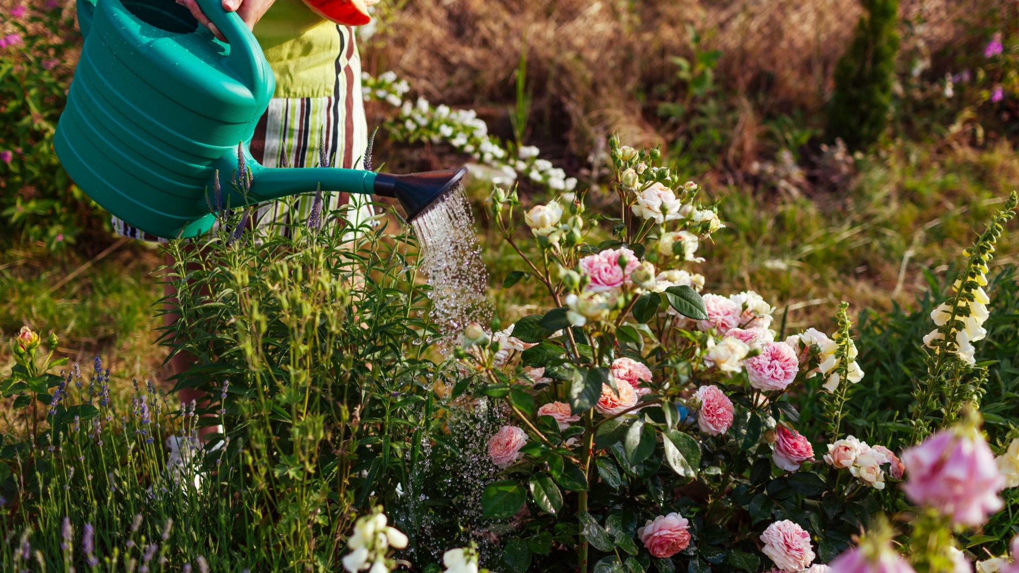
will need to grip the pink rose at (954, 476), how wide is it
No need to be exact.
72 mm
